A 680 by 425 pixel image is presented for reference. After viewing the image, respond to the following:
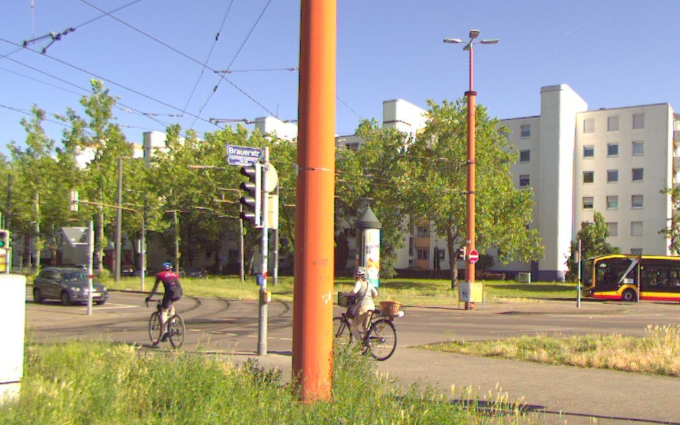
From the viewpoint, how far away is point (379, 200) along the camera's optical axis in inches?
2118

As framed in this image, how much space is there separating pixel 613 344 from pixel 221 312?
1604cm

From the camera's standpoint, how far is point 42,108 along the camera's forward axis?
54.6 metres

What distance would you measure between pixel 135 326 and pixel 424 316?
9.21m

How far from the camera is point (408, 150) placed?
56.7m

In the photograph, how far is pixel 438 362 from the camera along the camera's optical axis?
418 inches

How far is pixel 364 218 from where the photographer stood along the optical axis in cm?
3983

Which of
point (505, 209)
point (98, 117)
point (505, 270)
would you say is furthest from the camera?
point (505, 270)

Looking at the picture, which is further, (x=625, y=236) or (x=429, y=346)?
(x=625, y=236)

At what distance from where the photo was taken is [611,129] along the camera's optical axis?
69057 mm

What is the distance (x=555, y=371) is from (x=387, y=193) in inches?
2159

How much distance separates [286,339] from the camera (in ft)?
23.7

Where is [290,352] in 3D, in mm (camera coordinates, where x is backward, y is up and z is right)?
(-7145, -1463, -528)

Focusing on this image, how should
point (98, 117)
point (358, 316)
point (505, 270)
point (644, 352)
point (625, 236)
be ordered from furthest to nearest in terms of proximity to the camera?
point (505, 270), point (625, 236), point (98, 117), point (358, 316), point (644, 352)

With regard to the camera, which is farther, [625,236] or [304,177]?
[625,236]

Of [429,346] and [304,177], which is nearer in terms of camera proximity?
[304,177]

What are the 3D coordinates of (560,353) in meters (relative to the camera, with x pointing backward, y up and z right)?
(-11.17, -2.41, 3.95)

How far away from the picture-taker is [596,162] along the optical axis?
229ft

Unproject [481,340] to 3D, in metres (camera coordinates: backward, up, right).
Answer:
(-12.97, -2.51, 2.91)

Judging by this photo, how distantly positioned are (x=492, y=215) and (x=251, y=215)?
4626 centimetres

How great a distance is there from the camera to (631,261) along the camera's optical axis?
4327 cm

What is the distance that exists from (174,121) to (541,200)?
37704mm

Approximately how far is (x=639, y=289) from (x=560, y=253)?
82.6ft
